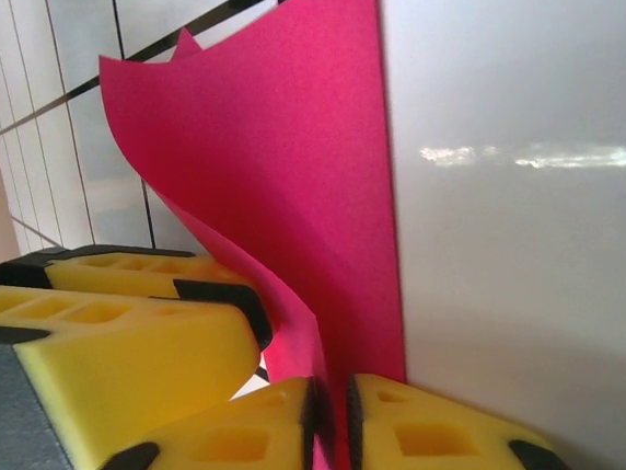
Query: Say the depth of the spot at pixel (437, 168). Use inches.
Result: ~2.8 in.
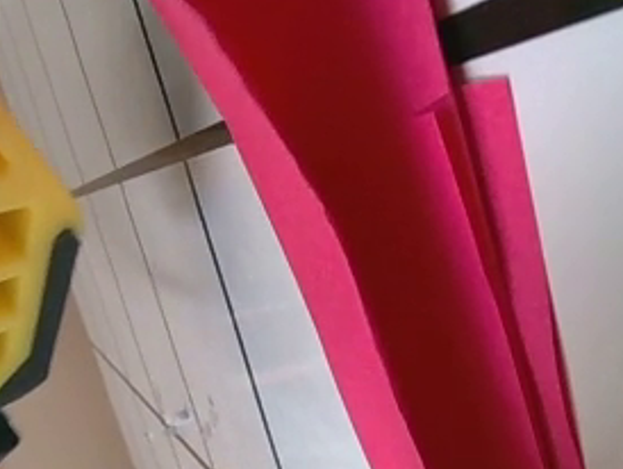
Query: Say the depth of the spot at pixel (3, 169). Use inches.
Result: ~5.1 in.
